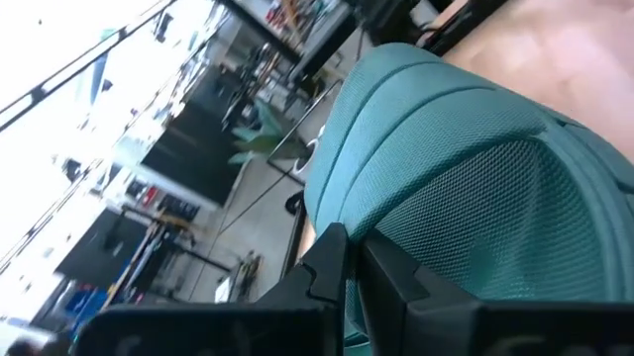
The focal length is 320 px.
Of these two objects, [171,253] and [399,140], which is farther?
[171,253]

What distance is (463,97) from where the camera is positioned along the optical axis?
9.9 centimetres

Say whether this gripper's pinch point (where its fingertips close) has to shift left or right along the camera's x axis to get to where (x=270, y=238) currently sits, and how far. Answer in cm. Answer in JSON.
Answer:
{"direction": "left", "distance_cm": 52.4}

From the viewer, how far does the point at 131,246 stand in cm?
292.4

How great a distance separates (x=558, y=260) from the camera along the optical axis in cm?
11.1

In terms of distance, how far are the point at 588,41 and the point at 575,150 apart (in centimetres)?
41.0

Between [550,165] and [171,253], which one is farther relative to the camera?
[171,253]

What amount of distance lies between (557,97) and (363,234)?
15.69 inches

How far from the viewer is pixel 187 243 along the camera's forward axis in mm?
3356

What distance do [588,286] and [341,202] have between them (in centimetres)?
8.3

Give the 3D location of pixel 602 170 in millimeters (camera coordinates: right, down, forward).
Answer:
(78, -3, 87)

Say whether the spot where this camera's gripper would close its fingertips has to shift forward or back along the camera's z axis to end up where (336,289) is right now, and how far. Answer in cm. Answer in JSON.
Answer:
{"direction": "back", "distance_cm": 4.7}

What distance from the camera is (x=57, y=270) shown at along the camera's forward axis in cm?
254.4

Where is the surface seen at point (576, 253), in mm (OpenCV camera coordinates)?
(85, 24, 105)

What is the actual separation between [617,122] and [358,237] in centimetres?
34.8

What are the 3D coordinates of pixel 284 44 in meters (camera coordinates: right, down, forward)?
(-0.120, -0.470, 1.104)

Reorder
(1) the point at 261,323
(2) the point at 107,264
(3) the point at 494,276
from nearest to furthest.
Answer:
(1) the point at 261,323 → (3) the point at 494,276 → (2) the point at 107,264

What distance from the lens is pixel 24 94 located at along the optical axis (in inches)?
98.70

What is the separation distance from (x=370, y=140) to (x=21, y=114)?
336.2cm

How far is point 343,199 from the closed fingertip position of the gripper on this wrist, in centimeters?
1.3

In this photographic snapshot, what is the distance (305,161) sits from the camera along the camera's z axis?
76.6 cm

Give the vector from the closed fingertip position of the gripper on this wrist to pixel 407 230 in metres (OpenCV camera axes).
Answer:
(0.029, 0.003, 0.035)

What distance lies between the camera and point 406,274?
0.07m

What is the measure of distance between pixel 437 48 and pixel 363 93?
0.59 metres

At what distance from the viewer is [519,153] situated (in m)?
0.12

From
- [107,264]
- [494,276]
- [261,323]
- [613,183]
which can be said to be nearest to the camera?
[261,323]

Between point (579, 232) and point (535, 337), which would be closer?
point (535, 337)
